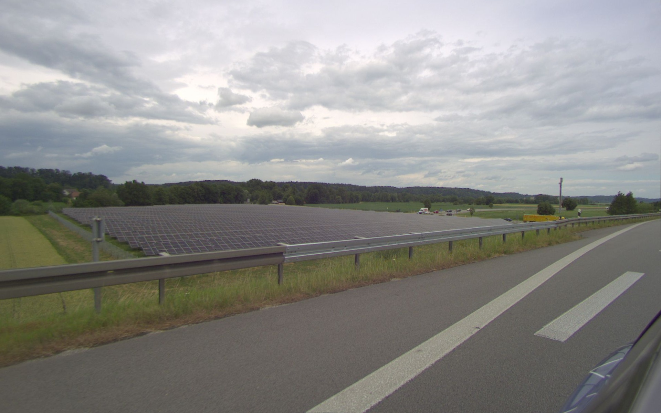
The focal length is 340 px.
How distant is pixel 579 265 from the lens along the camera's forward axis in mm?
8242

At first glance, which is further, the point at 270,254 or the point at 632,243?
the point at 270,254

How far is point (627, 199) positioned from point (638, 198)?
179 cm

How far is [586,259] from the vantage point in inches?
365

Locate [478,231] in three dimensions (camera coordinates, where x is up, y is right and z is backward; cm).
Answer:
(-85, 468, -1050)

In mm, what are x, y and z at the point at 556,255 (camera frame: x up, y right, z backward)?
(-1476, 6628, -9813)

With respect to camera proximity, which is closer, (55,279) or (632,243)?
(632,243)

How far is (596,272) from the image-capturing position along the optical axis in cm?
758

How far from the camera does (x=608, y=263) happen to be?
28.4ft

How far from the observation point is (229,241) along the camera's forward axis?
189ft

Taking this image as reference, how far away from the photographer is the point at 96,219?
4705 millimetres

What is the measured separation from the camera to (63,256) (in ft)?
179

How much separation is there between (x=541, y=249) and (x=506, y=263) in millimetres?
3838

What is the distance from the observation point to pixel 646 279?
22.4 feet

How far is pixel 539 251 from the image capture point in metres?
10.9

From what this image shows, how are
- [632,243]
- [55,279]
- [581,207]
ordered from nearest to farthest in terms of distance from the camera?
[632,243] < [581,207] < [55,279]

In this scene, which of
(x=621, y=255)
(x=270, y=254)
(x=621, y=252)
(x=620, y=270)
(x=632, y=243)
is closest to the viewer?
(x=620, y=270)

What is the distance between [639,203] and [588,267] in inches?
3431

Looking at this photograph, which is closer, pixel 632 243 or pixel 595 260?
pixel 595 260

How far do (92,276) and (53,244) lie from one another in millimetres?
34029

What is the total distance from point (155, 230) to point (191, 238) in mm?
11804

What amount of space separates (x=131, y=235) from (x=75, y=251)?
8.87 meters

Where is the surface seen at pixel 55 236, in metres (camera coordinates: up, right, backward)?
(-7.59, -62.59, -79.21)
